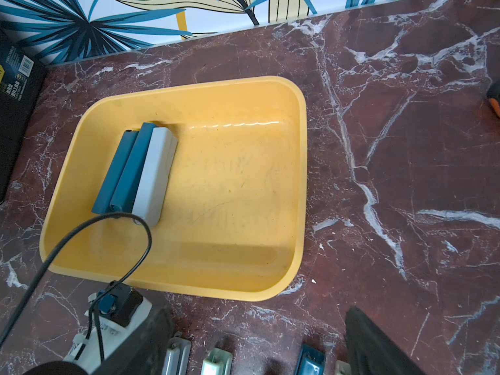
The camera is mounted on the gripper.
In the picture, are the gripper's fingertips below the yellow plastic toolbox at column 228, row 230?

Yes.

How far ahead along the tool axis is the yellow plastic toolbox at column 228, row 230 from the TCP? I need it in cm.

Around 19.2 centimeters to go.

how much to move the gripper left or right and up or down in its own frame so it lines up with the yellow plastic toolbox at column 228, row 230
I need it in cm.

It's 3.8 centimeters to the left and 9.5 centimeters down.

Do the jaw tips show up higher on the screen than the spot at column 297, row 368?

Yes.

